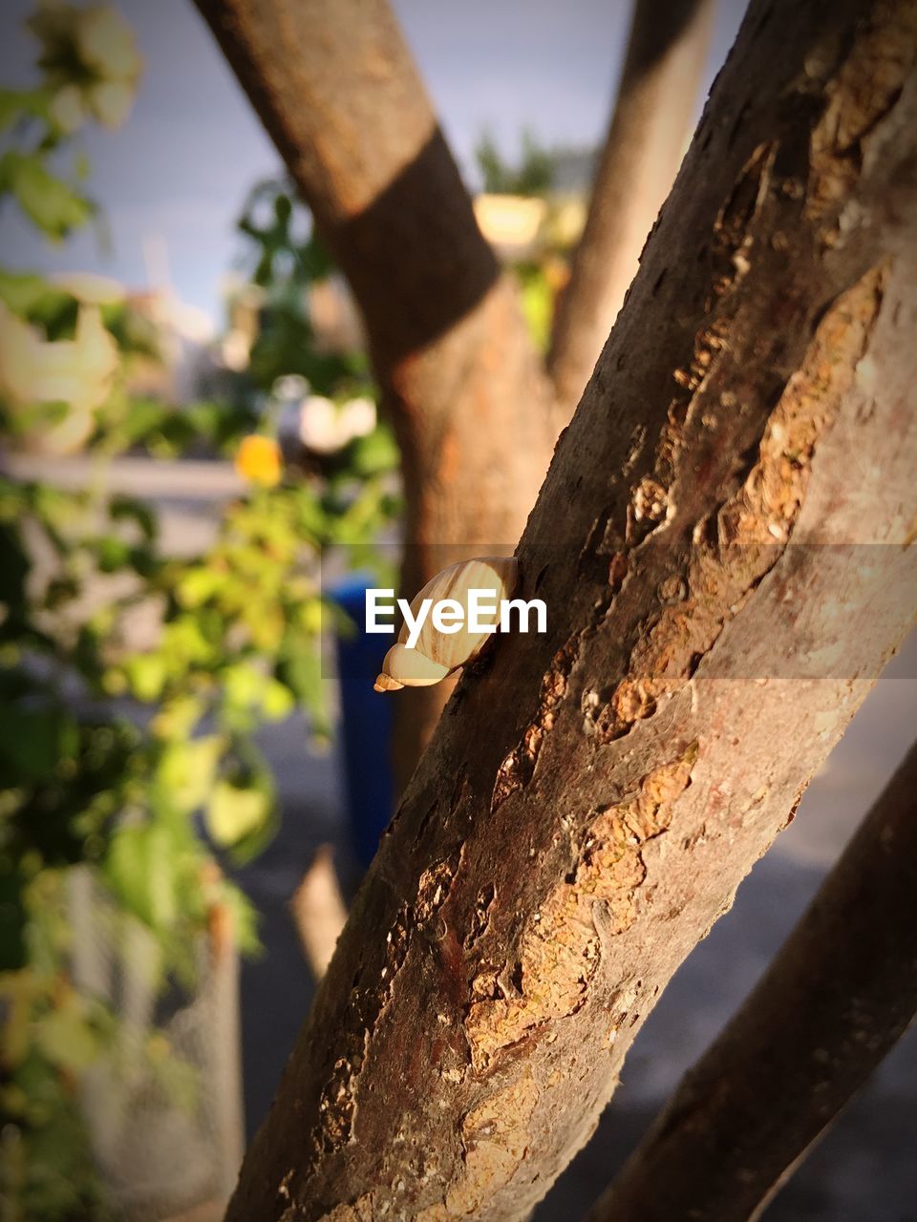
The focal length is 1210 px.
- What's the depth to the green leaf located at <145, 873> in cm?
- about 67.7 cm
